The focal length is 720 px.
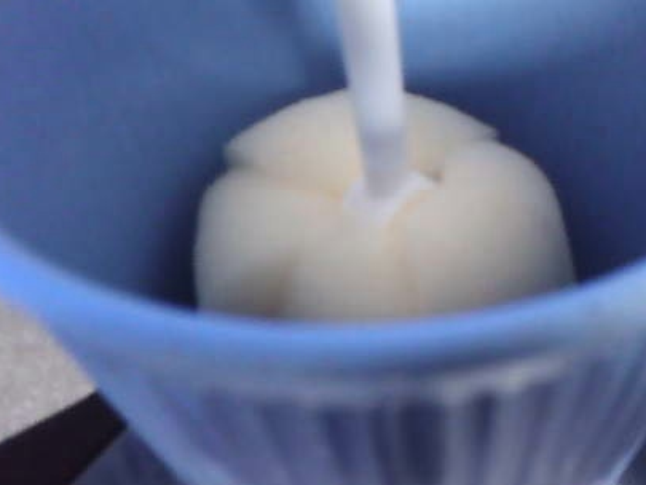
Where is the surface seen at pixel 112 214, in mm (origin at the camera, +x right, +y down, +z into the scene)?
(-27, -4, 98)

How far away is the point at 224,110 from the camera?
11.3 centimetres

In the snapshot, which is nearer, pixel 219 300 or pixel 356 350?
pixel 356 350

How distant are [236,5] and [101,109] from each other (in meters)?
0.026

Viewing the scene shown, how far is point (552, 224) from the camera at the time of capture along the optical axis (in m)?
0.105

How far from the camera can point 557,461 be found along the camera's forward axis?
7.0 cm

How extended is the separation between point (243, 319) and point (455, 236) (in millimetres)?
31

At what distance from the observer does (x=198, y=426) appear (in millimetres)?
64

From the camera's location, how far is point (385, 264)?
0.096 metres

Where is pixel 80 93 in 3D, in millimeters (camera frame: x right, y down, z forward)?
(-29, -18, 92)

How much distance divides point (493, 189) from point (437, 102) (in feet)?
0.077

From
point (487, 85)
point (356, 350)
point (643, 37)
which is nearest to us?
point (356, 350)

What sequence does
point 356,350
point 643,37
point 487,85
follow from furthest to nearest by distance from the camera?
point 487,85 > point 643,37 > point 356,350

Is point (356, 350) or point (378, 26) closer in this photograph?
point (356, 350)

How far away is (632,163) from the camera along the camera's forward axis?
0.099 meters

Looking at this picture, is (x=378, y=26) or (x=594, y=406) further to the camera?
(x=378, y=26)

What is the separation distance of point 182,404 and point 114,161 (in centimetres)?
4.7

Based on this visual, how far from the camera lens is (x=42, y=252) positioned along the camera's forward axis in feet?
0.264

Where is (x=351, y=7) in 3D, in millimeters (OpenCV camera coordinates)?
(4, -32, 96)

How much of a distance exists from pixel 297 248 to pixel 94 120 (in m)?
0.031

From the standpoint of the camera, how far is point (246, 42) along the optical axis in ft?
0.363

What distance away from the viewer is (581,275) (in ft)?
0.398

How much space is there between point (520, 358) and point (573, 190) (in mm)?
70
